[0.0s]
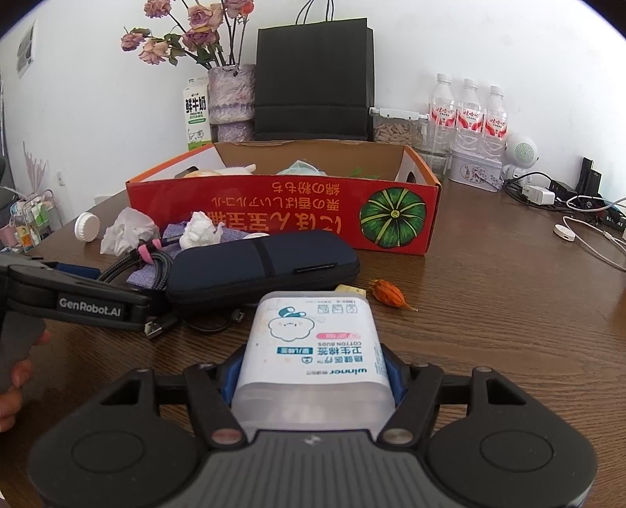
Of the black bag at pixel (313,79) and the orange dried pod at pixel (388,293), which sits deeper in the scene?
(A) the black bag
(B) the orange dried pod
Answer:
(A) the black bag
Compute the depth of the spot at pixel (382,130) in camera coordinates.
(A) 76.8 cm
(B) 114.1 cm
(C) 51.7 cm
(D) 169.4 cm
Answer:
(C) 51.7 cm
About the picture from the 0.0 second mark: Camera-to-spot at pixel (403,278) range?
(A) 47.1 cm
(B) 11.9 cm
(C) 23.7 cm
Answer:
(C) 23.7 cm
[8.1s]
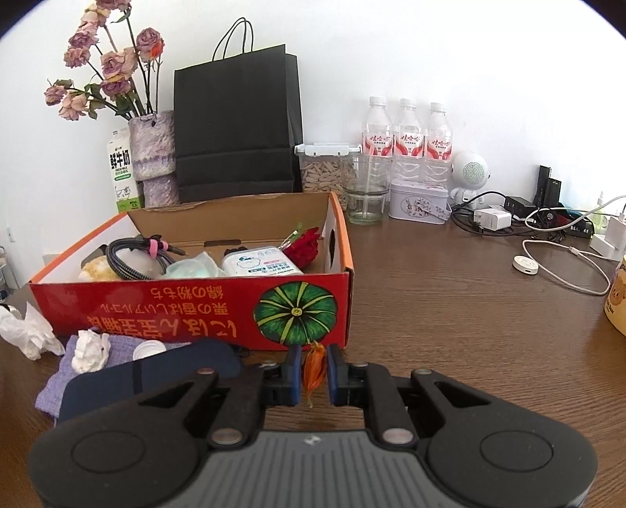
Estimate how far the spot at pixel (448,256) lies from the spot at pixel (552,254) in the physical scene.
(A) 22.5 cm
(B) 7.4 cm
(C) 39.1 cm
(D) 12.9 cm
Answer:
(A) 22.5 cm
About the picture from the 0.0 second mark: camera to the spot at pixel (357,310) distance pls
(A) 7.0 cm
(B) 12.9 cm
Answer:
(B) 12.9 cm
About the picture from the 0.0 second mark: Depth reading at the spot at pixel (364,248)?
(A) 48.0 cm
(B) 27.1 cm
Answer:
(B) 27.1 cm
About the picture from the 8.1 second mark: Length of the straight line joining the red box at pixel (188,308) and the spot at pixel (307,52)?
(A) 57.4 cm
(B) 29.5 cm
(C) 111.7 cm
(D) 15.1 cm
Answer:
(A) 57.4 cm
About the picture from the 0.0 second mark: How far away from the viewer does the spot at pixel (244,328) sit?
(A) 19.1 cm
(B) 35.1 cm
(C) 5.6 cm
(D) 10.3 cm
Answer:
(A) 19.1 cm
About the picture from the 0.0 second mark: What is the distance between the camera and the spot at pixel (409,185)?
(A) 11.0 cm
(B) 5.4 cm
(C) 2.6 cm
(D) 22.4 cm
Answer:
(D) 22.4 cm
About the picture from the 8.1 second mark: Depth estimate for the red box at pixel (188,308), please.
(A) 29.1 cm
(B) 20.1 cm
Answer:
(B) 20.1 cm
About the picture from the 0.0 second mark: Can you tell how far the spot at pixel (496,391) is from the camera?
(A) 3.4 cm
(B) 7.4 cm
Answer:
(B) 7.4 cm
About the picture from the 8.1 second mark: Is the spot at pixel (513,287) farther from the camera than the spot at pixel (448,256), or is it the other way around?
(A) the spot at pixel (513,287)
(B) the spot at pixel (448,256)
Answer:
(B) the spot at pixel (448,256)
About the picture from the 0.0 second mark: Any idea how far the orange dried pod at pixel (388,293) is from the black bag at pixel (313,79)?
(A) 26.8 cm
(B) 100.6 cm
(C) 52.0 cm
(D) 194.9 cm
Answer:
(C) 52.0 cm
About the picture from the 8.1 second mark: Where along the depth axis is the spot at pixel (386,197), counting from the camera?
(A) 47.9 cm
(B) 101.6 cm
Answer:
(A) 47.9 cm
